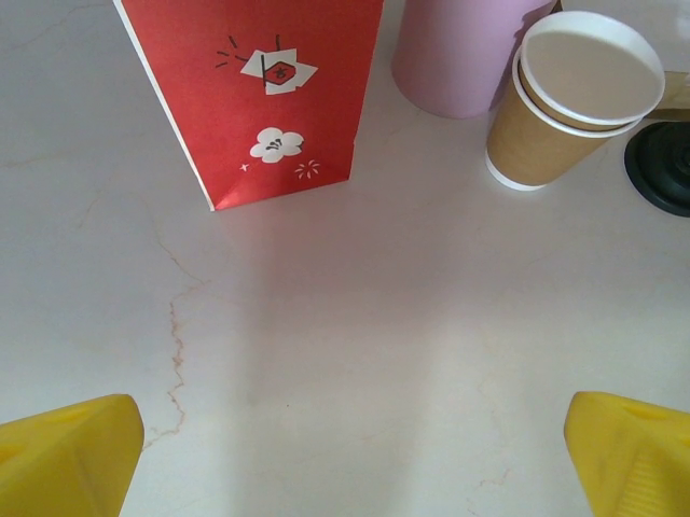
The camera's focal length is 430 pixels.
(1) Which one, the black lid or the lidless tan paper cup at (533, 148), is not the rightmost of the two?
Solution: the lidless tan paper cup
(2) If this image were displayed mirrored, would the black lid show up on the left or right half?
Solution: left
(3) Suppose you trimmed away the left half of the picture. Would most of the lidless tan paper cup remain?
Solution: yes
